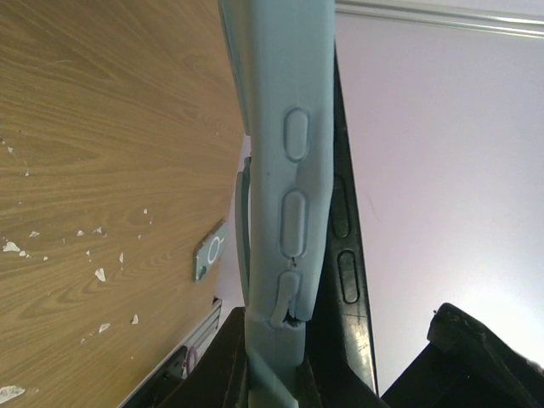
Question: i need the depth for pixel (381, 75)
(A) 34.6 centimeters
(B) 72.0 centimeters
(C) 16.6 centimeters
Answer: (B) 72.0 centimeters

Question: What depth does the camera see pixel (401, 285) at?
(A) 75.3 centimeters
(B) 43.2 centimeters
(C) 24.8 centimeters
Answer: (A) 75.3 centimeters

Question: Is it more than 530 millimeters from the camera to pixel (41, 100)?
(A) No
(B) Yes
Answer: (A) No

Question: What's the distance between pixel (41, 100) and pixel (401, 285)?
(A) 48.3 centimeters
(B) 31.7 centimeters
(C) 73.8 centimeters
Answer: (C) 73.8 centimeters

